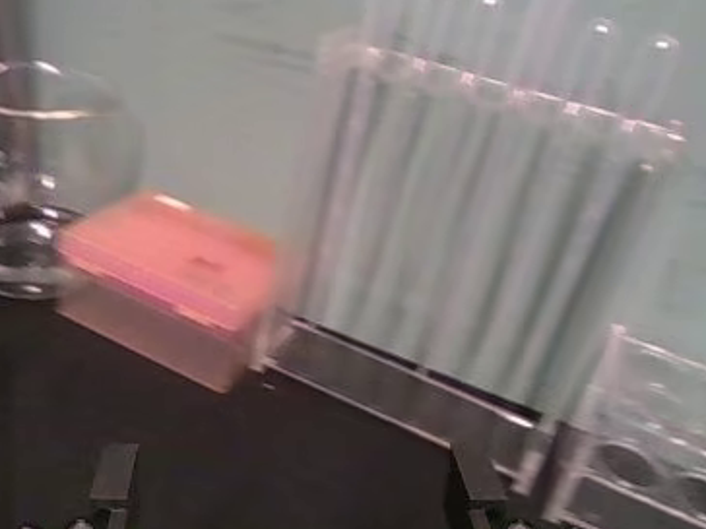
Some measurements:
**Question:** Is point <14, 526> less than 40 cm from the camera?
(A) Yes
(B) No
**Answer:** (A) Yes

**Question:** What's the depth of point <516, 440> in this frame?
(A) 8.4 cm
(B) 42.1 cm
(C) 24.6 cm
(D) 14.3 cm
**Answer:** (B) 42.1 cm

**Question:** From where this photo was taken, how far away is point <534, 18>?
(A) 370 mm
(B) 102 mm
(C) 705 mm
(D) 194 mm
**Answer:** (A) 370 mm

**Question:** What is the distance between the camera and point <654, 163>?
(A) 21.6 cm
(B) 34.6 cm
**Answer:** (B) 34.6 cm

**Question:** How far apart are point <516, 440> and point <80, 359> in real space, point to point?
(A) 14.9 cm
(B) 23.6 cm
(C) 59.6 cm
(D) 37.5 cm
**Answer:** (B) 23.6 cm

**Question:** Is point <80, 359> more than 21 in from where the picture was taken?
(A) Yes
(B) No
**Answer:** (B) No

